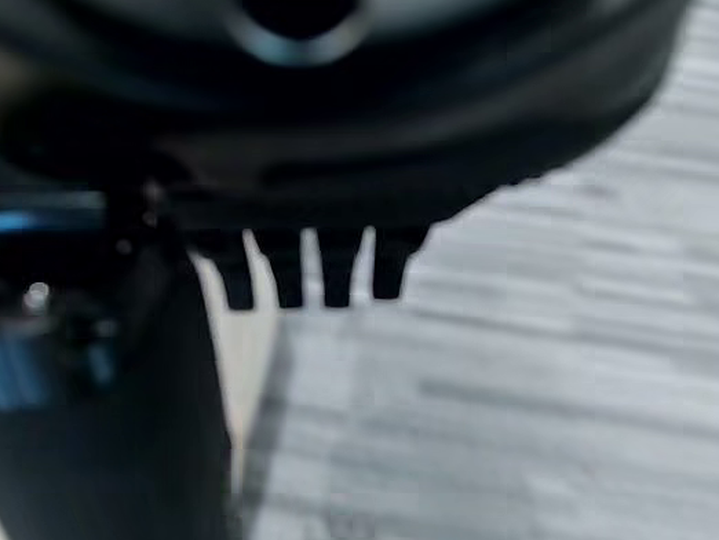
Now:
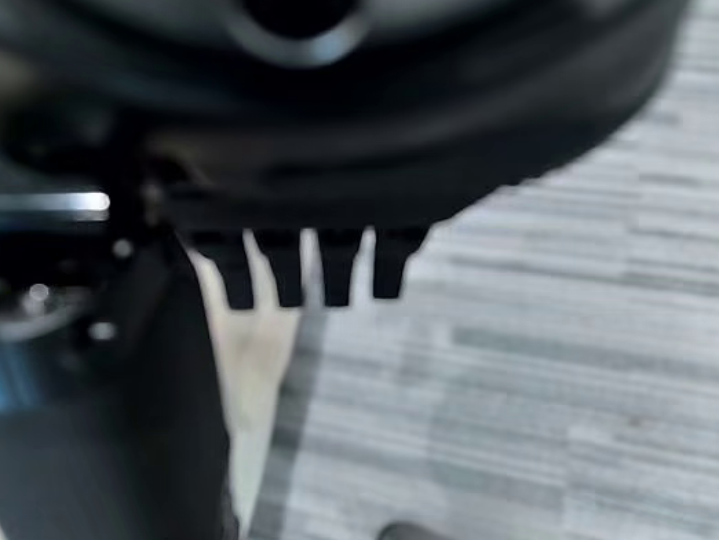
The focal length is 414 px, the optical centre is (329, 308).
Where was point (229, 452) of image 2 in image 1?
on the gripper
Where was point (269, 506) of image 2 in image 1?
out of view
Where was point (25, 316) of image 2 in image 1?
on the gripper
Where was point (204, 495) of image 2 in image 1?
on the gripper
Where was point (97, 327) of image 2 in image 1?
on the gripper
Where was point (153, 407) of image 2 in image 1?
on the gripper
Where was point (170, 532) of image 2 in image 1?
on the gripper
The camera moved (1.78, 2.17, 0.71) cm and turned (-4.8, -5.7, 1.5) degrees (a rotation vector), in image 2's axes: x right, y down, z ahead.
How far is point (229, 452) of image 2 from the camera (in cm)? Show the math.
In image 1: it moves with the camera, so can't triangulate
Depth ~ 10.0 cm
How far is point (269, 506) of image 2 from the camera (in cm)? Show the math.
In image 1: out of view, so can't triangulate
Depth ~ 59.7 cm
